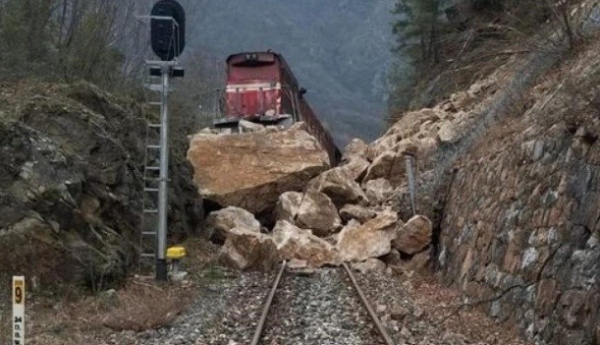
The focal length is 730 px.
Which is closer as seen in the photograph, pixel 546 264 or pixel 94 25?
pixel 546 264

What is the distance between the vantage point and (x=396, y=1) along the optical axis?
1639 inches

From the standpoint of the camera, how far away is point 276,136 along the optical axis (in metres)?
24.3

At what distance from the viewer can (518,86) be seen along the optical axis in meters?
14.4

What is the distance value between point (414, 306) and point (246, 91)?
1803cm

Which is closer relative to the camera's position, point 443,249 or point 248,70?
point 443,249

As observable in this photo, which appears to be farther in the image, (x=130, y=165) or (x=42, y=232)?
(x=130, y=165)

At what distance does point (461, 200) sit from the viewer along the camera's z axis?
13754mm

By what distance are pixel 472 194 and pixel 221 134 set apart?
520 inches

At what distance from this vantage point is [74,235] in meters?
11.5

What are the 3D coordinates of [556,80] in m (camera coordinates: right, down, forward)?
(4.37, -1.58, 12.25)

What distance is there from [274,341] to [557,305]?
331cm

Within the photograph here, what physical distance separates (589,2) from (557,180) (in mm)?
9657

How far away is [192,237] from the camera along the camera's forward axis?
18642 millimetres

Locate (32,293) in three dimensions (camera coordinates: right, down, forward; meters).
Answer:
(-3.79, 1.71, 10.47)

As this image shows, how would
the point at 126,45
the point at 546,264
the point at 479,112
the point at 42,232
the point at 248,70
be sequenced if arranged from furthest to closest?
the point at 126,45, the point at 248,70, the point at 479,112, the point at 42,232, the point at 546,264

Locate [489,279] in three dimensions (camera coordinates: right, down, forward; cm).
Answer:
(272, 154, 1037)

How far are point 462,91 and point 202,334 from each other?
18.5 meters

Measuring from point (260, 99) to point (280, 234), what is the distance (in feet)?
38.0

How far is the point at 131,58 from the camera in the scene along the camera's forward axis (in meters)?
33.0

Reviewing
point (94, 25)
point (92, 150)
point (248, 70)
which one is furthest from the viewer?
point (248, 70)

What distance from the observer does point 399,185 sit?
2248 centimetres

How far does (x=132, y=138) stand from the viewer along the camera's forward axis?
16.7m
